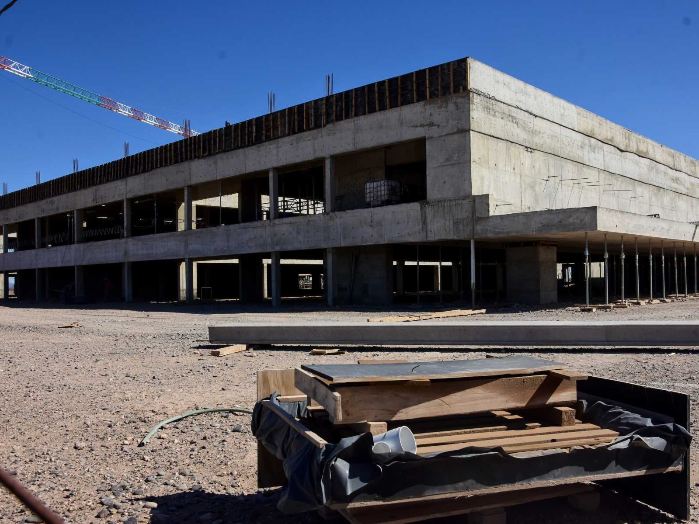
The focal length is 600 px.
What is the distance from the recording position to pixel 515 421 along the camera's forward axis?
14.1 feet

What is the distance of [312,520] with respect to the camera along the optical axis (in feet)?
13.6

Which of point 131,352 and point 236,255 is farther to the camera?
point 236,255

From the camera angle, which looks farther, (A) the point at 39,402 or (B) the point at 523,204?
(B) the point at 523,204

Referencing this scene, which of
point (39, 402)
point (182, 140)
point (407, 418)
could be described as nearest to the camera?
point (407, 418)

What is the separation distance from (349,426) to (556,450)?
4.35ft

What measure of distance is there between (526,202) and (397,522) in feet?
82.2

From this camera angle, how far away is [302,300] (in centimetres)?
3722

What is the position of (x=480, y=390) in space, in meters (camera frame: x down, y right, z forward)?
(0.88, 0.89, 4.04)

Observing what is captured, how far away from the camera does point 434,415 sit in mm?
3904

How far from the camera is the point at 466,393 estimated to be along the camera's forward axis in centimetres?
399

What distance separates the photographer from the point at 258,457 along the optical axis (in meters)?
4.67

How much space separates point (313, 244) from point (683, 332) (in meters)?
19.9

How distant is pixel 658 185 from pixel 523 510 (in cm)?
3913

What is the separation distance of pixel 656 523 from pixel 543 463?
118cm

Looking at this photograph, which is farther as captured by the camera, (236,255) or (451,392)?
(236,255)

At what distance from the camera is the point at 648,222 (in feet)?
75.6

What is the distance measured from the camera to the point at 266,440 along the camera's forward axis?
439 cm

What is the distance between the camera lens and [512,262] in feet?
85.7

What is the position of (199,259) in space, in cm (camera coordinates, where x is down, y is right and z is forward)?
(-15, -966, 3882)

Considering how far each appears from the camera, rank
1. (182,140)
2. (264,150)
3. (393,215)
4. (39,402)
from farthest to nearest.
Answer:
(182,140)
(264,150)
(393,215)
(39,402)

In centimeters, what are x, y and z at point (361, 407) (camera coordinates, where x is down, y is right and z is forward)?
(92, 8, 376)

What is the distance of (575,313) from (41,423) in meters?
18.1
